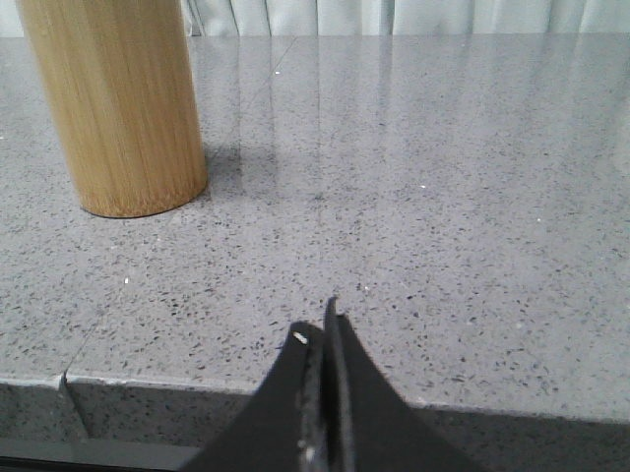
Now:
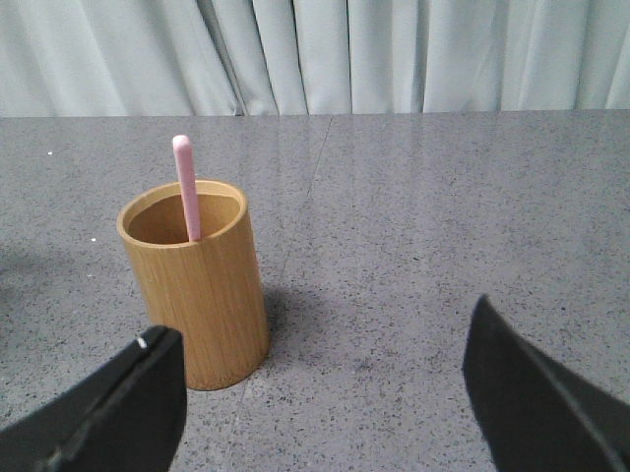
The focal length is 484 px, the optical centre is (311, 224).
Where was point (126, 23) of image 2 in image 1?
out of view
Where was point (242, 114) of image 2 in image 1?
[199, 35]
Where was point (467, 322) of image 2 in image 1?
[438, 165]
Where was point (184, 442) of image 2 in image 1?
[87, 259]
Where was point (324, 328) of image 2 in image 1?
[273, 172]
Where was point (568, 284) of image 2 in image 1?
[550, 138]
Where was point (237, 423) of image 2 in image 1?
[158, 242]
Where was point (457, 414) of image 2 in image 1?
[426, 230]
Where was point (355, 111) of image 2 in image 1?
[321, 32]
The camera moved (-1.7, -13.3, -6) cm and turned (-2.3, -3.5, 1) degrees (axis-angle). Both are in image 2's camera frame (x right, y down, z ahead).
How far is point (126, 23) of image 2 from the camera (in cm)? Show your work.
Match in image 1: out of view, so can't triangulate
Estimated depth ≈ 73.3 cm
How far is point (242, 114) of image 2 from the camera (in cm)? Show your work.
Match in image 1: (199, 35)
Lens distortion: small
With the camera's turn undone = (199, 35) rotated by (2.3, 3.5, -1) degrees = (225, 17)
Parallax in y = 17 - 114 = -97 px
Pixels from centre = 17 - 224 = -207 px
Depth = (focal length × move down - pixels from centre × move ahead) / parallax = (484 × (-13.3) - (-207) × (-6)) / (-97) = (-6437.2 - 1242) / (-97) = -7679.2 / (-97) = 79.2 cm
